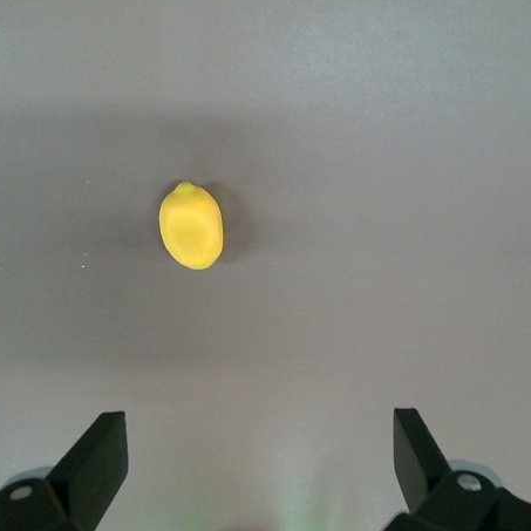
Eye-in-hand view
**Question:** Which way is the lemon from the fingertips, left or right, and how far? Roughly is fine. Say it as you would aloud.
**Answer:** Eight centimetres left.

**Question:** In the direction the gripper is pointing, how far off is the lemon? Roughly is fine. Say it as you would aloud.
**Answer:** Twenty-eight centimetres.

**Question:** Up or down, and how much, to bring the fingers in line with the lemon in the wrist camera picture? Roughly is fine. Say it as you would aloud.
**Answer:** Seven centimetres up.

